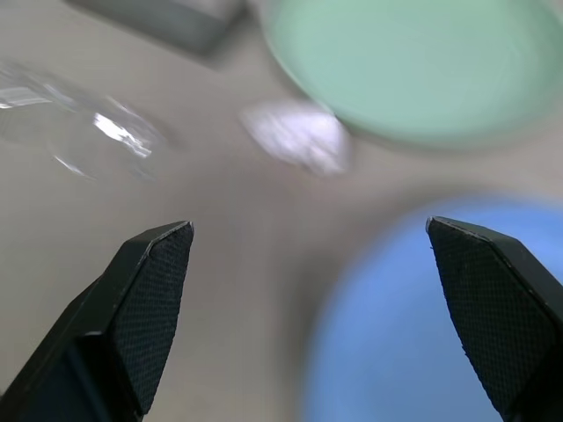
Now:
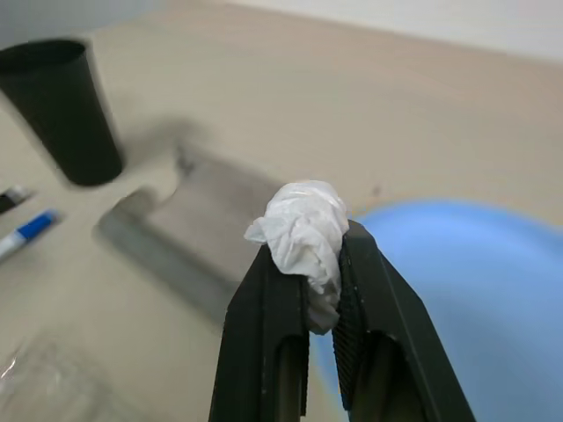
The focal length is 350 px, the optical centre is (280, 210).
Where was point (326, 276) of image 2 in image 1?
moved
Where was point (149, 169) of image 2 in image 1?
out of view
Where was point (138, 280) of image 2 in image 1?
[73, 24]
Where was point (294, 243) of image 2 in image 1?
moved
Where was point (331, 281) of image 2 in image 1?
moved
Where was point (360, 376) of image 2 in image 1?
on the gripper
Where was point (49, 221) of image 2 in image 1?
out of view
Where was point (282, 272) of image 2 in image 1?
moved
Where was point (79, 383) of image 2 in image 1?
[33, 100]
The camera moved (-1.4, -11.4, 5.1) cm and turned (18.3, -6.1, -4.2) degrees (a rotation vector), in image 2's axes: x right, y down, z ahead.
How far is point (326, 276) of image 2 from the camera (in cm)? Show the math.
Same point in image 1: it moved, so can't triangulate
Depth by eye ~ 6.9 cm
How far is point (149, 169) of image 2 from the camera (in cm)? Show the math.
Same point in image 1: out of view, so can't triangulate
Depth by eye ~ 36.4 cm
